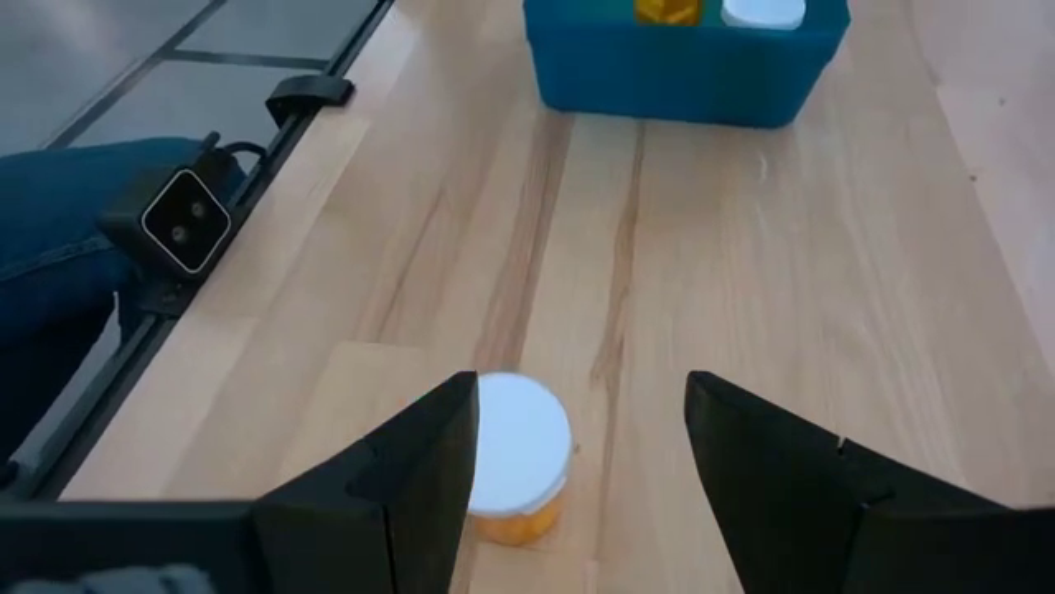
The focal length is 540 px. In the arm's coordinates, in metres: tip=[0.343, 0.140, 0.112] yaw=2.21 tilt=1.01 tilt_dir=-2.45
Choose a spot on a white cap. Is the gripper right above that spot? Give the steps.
White cap: pixel (525, 429)
Where the gripper would land: (586, 539)
Gap right in the picture: about -0.017 m
Gap up in the picture: about 0.018 m
Picture right, in the arm's axes = (cos(yaw), sin(yaw)) = (cos(2.21), sin(2.21)) = (-0.597, 0.803)
Picture up, in the arm's axes = (-sin(yaw), cos(yaw)) = (-0.803, -0.597)
Move = gap right * picture right + gap up * picture up = -0.017 * (-0.597, 0.803) + 0.018 * (-0.803, -0.597) = (-0.004, -0.024) m
New position = tip + move = (0.343, 0.140) + (-0.004, -0.024) = (0.339, 0.116) m
Length of the move = sqrt((-0.004)^2 + (-0.024)^2) = 0.024 m
Lined up (within 0.02 m)? 0.024 >= 0.02, so no
